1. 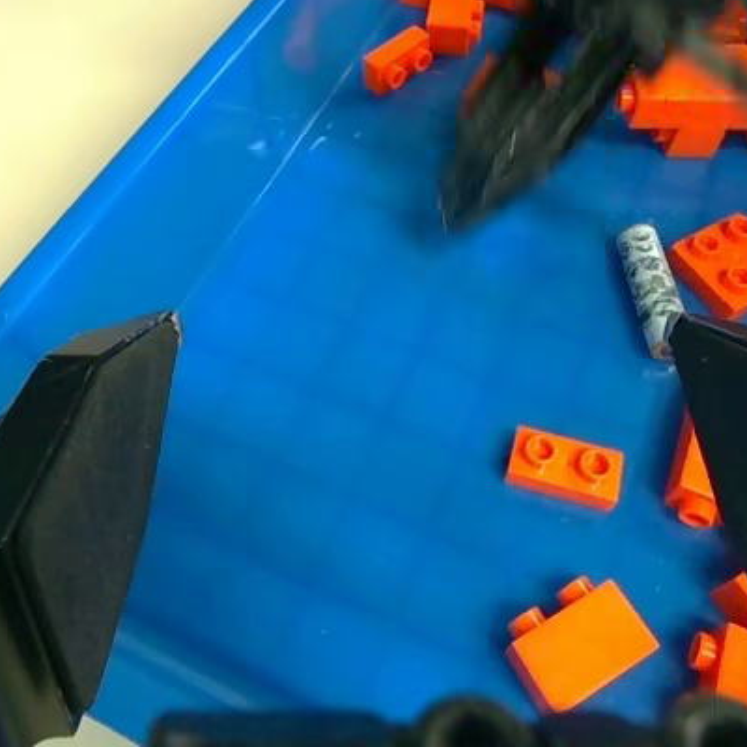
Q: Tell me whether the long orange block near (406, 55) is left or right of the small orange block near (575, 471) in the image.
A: Left.
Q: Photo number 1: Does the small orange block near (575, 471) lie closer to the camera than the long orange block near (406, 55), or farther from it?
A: Closer.
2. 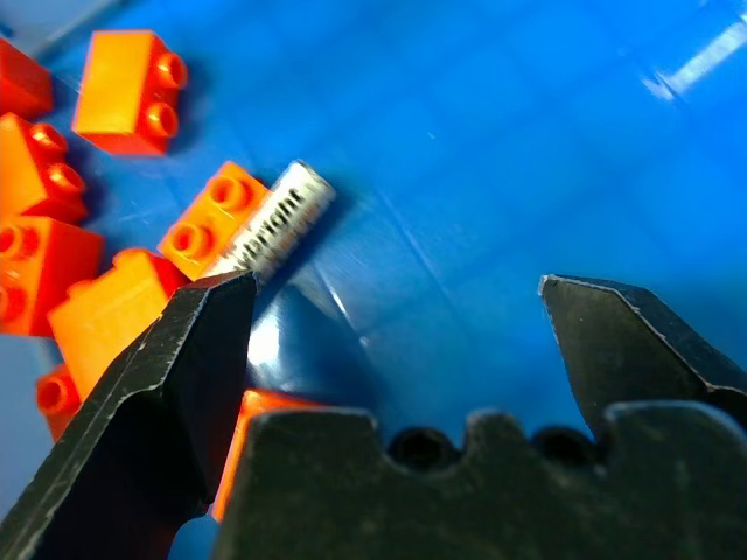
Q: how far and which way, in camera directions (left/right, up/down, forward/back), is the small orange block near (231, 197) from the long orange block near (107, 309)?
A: 2.9 centimetres to the right; 2.7 centimetres up; 0.4 centimetres forward.
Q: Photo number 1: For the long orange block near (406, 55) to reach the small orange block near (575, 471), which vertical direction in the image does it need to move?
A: Down.
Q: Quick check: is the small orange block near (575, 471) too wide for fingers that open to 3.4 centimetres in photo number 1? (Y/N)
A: N.
